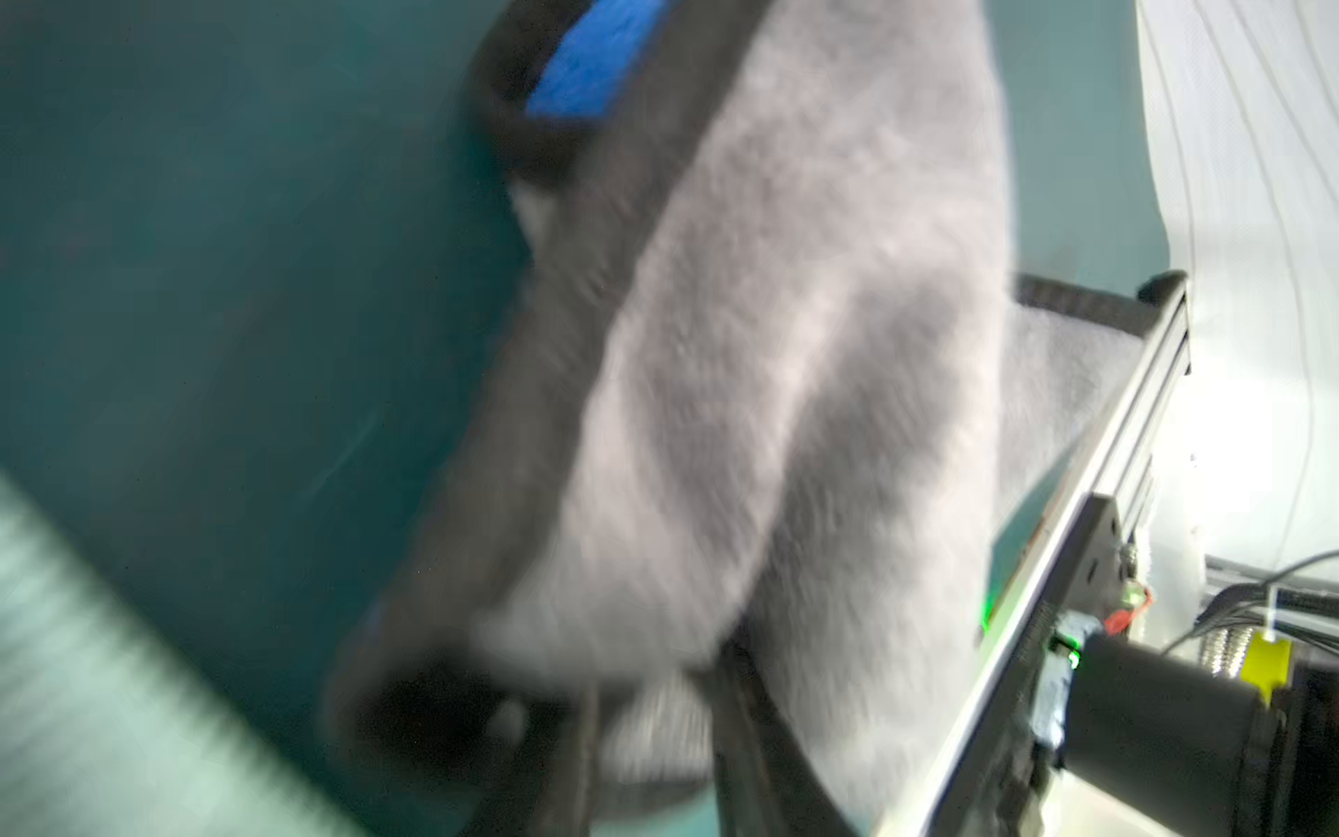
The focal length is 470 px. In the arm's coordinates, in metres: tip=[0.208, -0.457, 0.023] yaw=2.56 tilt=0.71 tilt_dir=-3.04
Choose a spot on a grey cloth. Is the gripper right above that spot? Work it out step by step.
Grey cloth: at (783, 402)
Going straight down, the gripper lands at: (666, 675)
Offset right in the image: about 0.007 m
Offset up in the image: about 0.053 m
Image right, in the arm's axes = (cos(yaw), sin(yaw)) = (cos(2.56), sin(2.56)) = (-0.836, 0.549)
Image up, in the arm's axes = (-sin(yaw), cos(yaw)) = (-0.549, -0.836)
Move = offset right * image right + offset up * image up = 0.007 * (-0.836, 0.549) + 0.053 * (-0.549, -0.836) = (-0.035, -0.040) m
Goal = tip + move = (0.208, -0.457) + (-0.035, -0.040) = (0.173, -0.497) m
Distance to move = sqrt((-0.035)^2 + (-0.040)^2) = 0.053 m
Lined up (within 0.02 m)? 0.053 >= 0.02, so no
